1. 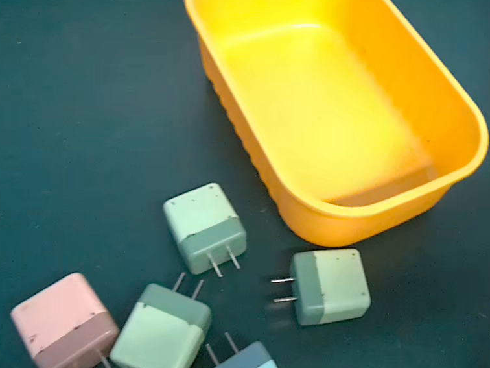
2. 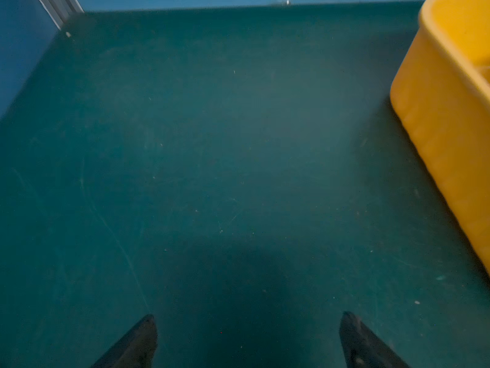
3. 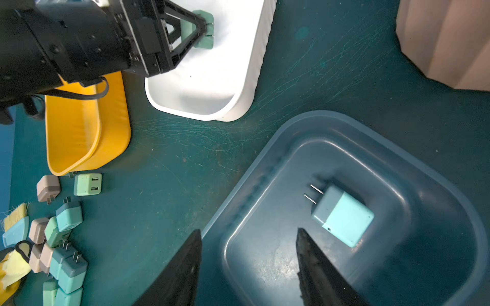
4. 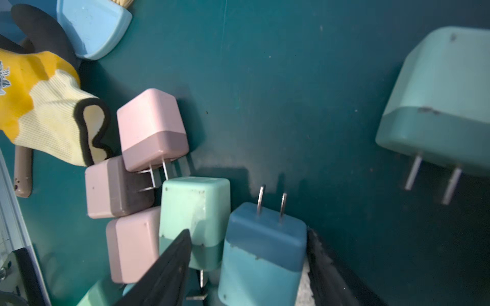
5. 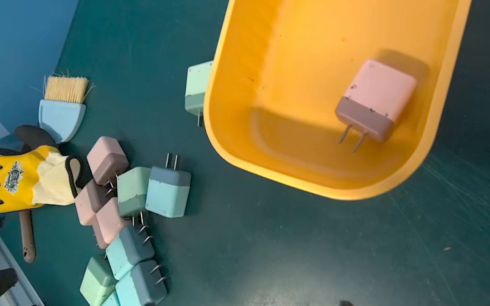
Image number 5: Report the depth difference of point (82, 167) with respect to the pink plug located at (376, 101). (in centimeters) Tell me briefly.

18 centimetres.

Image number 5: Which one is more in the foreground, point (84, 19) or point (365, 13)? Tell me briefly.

Point (365, 13) is the nearer one.

